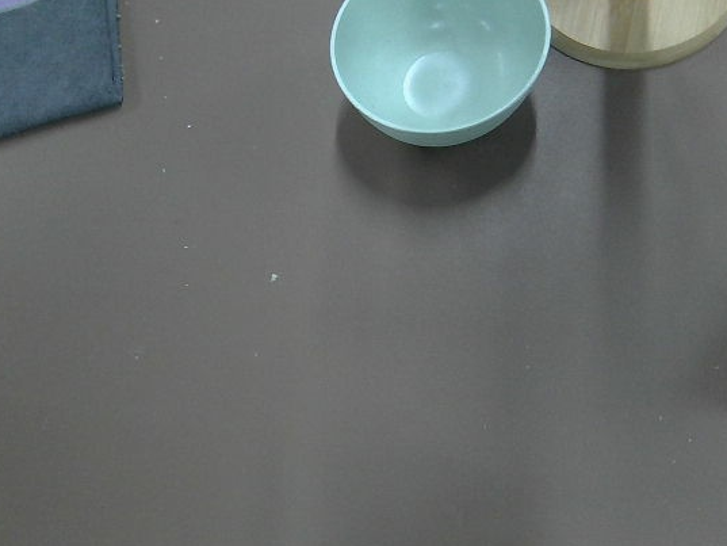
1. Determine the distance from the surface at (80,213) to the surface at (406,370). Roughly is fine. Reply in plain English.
Estimated: 267 mm.
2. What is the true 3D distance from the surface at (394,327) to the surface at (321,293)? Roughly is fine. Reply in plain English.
Straight line: 54 mm.
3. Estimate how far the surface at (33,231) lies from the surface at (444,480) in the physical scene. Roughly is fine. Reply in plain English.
Looks like 344 mm.
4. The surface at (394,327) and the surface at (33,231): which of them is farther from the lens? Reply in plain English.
Probably the surface at (33,231).
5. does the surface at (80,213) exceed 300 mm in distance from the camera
Yes
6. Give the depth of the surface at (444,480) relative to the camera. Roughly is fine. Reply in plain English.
The surface at (444,480) sits about 364 mm away.
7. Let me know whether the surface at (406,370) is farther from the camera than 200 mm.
Yes
